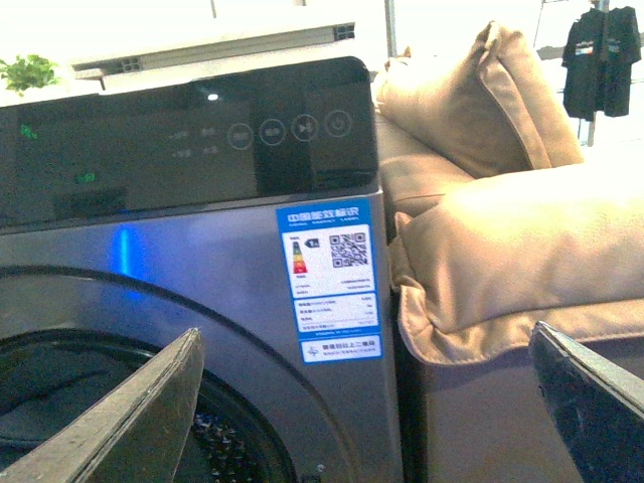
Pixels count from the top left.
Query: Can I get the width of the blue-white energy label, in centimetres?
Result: Looks like 6.8 cm.
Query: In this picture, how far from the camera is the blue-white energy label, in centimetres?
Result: The depth is 31.0 cm.
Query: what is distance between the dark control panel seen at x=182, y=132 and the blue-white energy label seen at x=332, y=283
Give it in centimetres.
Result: roughly 15.3 cm
